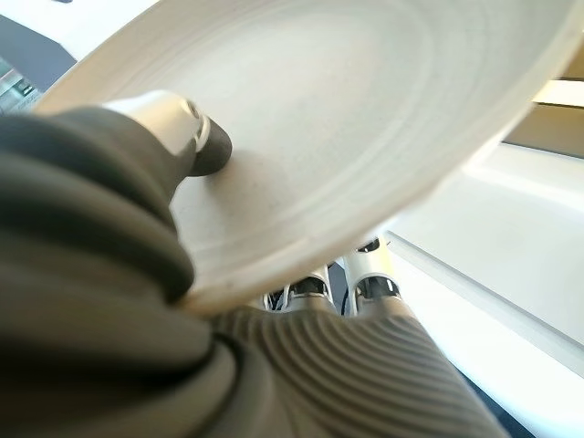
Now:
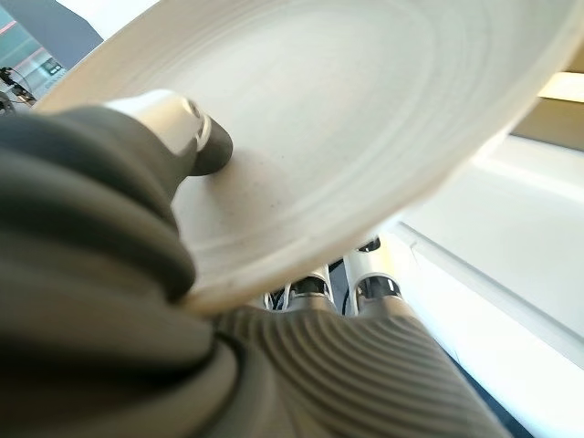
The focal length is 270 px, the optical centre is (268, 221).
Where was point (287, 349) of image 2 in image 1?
on the gripper
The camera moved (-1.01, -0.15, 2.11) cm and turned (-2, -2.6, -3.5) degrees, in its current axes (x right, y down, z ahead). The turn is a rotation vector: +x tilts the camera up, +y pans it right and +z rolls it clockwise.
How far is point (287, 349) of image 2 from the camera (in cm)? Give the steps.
Match in image 1: it moves with the camera, so can't triangulate
Estimated depth ≈ 5.7 cm
